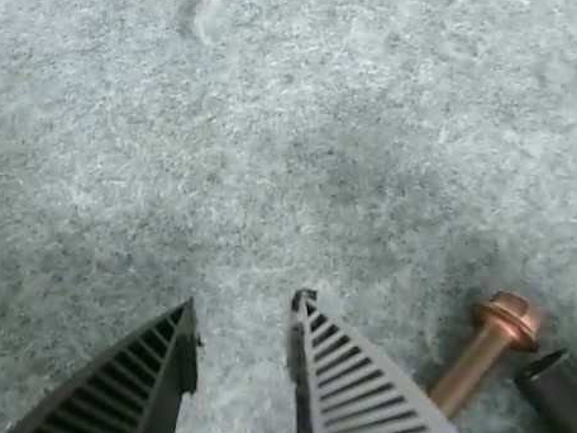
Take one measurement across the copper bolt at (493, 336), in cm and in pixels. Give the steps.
Real span ~ 3.3 cm
Edge pixels: (440, 380), (531, 307)
Span in pixels = sqrt((531 - 440)**2 + (380 - 307)**2) = 117 px
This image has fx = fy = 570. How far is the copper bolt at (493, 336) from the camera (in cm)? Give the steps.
Depth = focal length * real span / span in pixels = 570 * 3.3 / 117 = 16.1 cm
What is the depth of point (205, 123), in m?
0.206
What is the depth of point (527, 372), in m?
0.163
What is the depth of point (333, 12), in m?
0.226
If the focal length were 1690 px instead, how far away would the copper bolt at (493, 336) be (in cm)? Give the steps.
Depth = focal length * real span / span in pixels = 1690 * 3.3 / 117 = 47.7 cm
